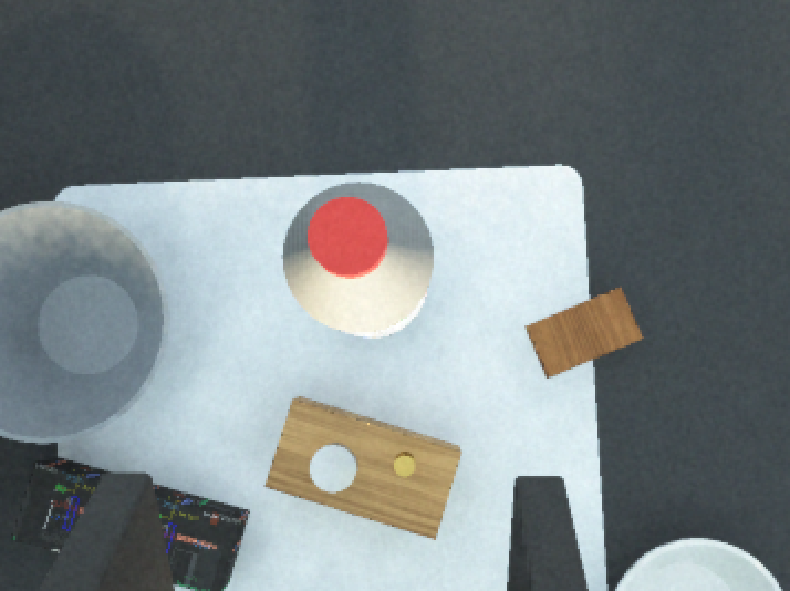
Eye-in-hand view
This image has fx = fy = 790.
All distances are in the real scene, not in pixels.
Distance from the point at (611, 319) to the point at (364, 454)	178mm
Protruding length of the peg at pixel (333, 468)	11mm
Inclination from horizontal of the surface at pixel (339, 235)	0°
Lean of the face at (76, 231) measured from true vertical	30°
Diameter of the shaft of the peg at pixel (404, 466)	12mm
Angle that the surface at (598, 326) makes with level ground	0°
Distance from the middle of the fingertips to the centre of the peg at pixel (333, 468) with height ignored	53mm
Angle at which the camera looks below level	86°
